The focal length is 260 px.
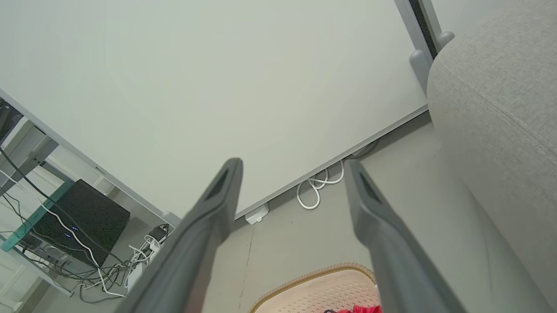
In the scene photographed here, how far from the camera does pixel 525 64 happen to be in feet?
0.79

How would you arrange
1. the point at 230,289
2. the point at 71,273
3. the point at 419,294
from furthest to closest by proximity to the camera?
the point at 71,273 > the point at 230,289 > the point at 419,294

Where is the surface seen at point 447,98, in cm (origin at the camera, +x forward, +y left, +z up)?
(34.7, -24.0, 8.3)

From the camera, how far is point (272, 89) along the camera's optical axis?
0.69 meters

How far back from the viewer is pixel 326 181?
87.1 centimetres

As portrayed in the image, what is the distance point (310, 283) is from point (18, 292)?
2.76 metres

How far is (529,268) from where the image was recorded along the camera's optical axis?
274 millimetres

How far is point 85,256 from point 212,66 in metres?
1.62

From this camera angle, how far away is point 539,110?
209mm

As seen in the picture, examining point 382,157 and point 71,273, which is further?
point 71,273

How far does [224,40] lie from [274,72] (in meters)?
0.14

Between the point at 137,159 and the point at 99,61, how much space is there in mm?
296

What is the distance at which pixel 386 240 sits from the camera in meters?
0.07

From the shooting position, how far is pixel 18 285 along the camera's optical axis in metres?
2.06

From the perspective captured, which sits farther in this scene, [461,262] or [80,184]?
[80,184]

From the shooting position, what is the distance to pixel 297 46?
629 mm

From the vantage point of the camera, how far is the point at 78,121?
75.2cm

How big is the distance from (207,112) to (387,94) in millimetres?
505

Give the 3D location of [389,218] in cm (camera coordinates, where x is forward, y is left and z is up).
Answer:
(7.3, -3.2, -1.8)

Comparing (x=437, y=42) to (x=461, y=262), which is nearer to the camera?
(x=461, y=262)

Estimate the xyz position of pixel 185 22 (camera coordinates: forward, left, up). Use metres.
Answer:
(0.607, 0.217, 0.313)

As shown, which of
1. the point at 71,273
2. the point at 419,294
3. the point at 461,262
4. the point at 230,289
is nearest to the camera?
the point at 419,294

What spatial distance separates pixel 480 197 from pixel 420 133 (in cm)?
44.4
